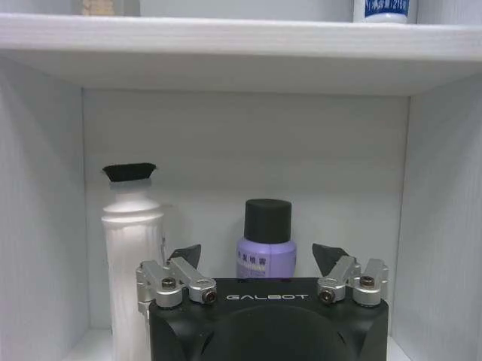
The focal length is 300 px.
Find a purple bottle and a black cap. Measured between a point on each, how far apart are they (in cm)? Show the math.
Purple bottle: pixel (266, 250), depth ~ 20.3 cm
Black cap: pixel (268, 216), depth ~ 20.4 cm
Difference in the image plane ~ 2.3 cm
Depth difference = 20.4 - 20.3 = 0.1 cm
Total distance = sqrt(difference in the image plane**2 + depth difference**2) = sqrt(2.3**2 + 0.1**2) = 2.3 cm
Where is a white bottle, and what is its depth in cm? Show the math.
Pixel: (367, 10)
Edges: (354, 12), (408, 12)
Size in the image = 408 - 354 = 54 px
Actual size ~ 3.3 cm
Distance from the camera = focal length * actual size / size in the image = 300 * 3.3 / 54 = 18.3 cm
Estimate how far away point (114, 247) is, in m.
0.185
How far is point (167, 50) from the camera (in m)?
0.148
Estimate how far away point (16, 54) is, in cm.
15.5
